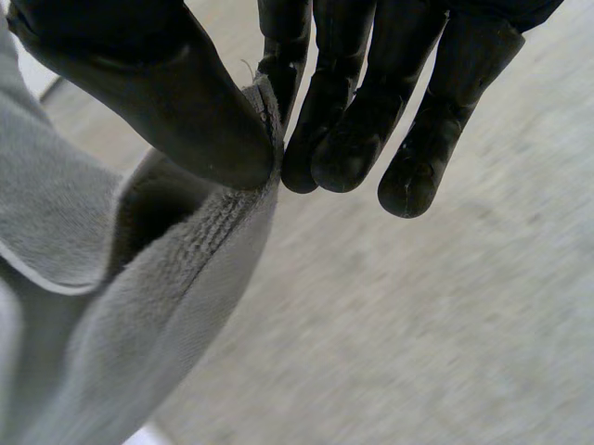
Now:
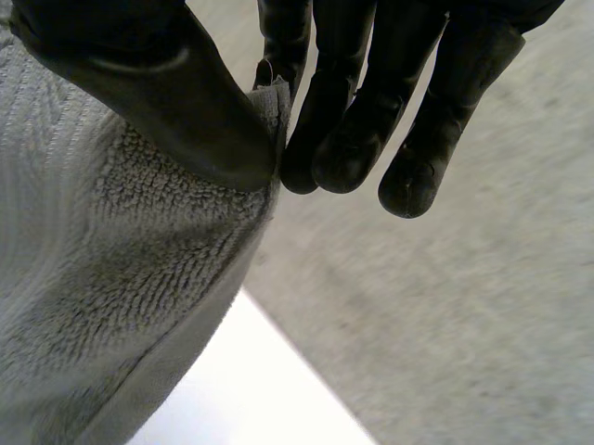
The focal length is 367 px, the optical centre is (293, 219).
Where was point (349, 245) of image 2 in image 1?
[342, 407]
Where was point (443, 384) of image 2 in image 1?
out of view
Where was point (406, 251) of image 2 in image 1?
[416, 408]
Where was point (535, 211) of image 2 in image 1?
[558, 339]
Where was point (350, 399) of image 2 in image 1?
out of view
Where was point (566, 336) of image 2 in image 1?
out of view
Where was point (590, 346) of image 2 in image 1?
out of view
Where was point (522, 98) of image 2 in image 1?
[504, 215]
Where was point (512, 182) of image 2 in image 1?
[521, 306]
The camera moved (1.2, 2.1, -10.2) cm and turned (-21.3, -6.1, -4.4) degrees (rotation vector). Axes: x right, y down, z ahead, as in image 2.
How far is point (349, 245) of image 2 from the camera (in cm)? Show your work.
In image 1: (342, 407)
Lens distortion: small
Without the rotation = (342, 407) rotated by (21.3, 6.1, 4.4) degrees = (367, 262)
Disparity in x = 367 - 349 = 18 px
Pixels from centre = 367 - 293 = 74 px
Depth = (focal length · move right - pixels from centre · move ahead) / disparity = (367 · 1.2 - 74 · (-10.2)) / 18 = (440.4 - (-754.8)) / 18 = 1195.2 / 18 = 66.4 cm
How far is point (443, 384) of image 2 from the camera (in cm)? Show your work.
In image 1: out of view, so can't triangulate
Depth ≈ 62.0 cm
